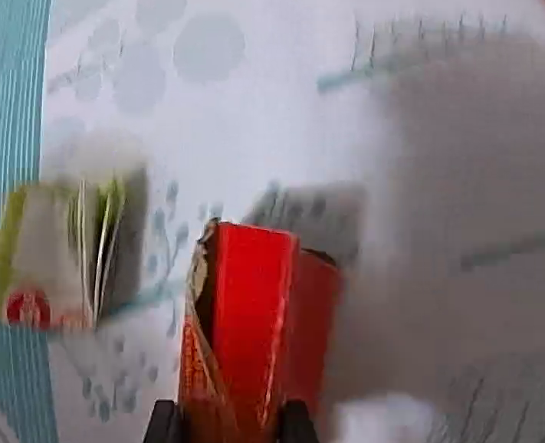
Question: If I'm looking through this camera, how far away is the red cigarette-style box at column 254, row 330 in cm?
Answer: 11.0 cm

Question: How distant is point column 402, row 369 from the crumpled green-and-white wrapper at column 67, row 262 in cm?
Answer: 13.2 cm

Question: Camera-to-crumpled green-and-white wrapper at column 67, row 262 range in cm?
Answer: 17.4 cm

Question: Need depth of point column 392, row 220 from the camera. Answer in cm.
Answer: 15.8 cm

